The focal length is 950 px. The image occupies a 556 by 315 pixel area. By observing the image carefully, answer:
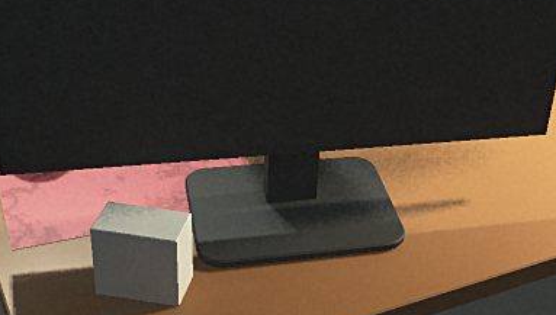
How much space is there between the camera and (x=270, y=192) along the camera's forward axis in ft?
3.399

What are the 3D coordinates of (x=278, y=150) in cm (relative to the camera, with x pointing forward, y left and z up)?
(99.6, 0.0, 0.8)

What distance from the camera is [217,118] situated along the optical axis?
37.85 inches

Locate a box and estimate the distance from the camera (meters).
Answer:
(142,253), 0.892 meters

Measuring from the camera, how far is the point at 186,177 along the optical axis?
1.082 metres

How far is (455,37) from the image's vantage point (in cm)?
95.7

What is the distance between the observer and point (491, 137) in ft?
3.403

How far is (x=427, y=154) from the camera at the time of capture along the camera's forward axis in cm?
115.3

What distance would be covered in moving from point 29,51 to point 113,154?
134 mm

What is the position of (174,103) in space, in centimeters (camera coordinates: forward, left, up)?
(94.4, 9.9, 5.3)

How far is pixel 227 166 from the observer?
1.101 metres

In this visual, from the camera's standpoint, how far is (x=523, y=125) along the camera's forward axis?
1.036m
